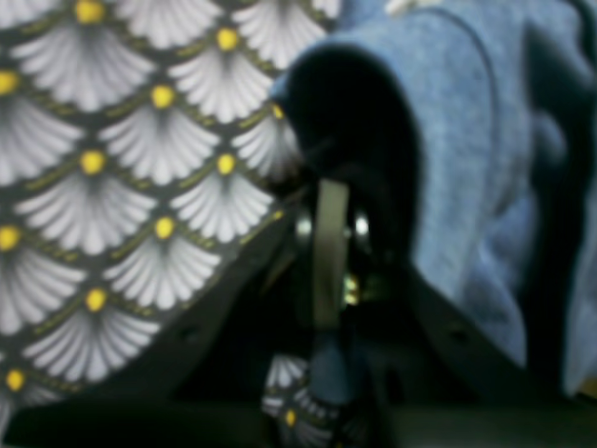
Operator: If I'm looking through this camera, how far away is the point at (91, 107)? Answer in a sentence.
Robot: The estimated depth of the point at (91, 107) from the camera is 9.9 cm.
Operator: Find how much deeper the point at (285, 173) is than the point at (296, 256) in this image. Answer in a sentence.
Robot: The point at (285, 173) is farther from the camera than the point at (296, 256) by 2.7 cm.
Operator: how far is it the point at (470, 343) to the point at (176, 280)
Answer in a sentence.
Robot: The point at (470, 343) and the point at (176, 280) are 8.8 cm apart.
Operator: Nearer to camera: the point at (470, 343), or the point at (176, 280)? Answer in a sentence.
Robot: When the point at (470, 343) and the point at (176, 280) are compared by distance to the camera, the closer is the point at (470, 343).
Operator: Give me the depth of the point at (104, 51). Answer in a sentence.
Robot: The z-distance from the camera to the point at (104, 51) is 9.9 cm.
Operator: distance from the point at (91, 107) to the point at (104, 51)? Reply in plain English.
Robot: Straight-line distance, the point at (91, 107) to the point at (104, 51): 1.6 cm.
